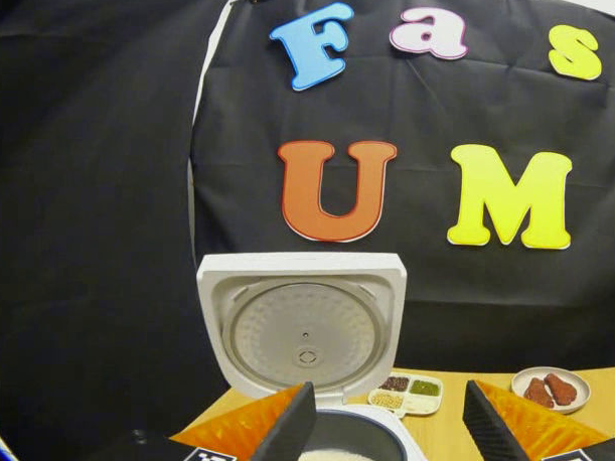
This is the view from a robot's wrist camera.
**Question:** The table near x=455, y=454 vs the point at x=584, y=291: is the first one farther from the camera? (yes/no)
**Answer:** no

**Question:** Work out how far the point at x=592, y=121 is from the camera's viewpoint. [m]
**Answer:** Estimated at 0.565 m.

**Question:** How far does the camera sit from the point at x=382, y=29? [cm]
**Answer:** 76.3 cm, roughly.

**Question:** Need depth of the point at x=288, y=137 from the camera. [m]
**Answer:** Close to 0.858 m.

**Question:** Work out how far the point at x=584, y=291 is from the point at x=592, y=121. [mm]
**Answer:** roughly 547 mm

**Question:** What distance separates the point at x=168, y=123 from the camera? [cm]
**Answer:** About 79.2 cm.

